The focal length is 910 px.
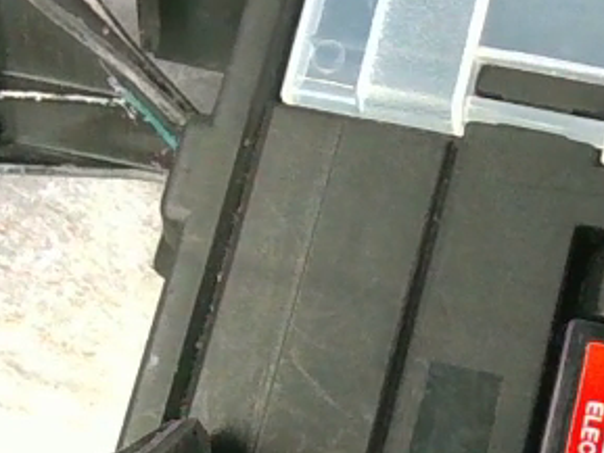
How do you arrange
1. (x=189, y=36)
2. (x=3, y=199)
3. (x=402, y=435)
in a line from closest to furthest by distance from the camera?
(x=402, y=435)
(x=189, y=36)
(x=3, y=199)

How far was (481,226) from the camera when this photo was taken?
0.156 metres

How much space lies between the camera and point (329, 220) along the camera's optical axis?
0.162 meters

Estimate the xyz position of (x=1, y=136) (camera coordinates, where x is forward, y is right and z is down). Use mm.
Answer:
(293, -86, -25)

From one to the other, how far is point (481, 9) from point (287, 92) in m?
0.039

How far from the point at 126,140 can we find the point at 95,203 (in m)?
0.134

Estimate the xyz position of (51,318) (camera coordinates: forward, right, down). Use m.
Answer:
(0.400, -0.101, 0.040)

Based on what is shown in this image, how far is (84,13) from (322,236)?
133mm

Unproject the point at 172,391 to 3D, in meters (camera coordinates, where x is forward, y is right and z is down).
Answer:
(0.162, -0.022, 0.029)

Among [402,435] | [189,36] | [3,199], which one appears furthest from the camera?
[3,199]

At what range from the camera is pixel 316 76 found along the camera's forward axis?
0.172m

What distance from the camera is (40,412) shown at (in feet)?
1.277

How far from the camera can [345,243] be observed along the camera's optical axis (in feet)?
0.523

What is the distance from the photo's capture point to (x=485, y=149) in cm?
16.0

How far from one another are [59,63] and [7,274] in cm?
15.9

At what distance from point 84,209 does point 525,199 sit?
0.285 meters

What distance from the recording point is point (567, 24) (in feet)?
0.534

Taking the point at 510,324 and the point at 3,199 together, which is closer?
the point at 510,324

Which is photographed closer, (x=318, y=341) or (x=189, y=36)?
(x=318, y=341)

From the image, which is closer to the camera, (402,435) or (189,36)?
(402,435)

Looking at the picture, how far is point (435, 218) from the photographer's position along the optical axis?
0.519ft

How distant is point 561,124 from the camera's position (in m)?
0.158

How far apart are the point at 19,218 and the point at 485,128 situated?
0.296m
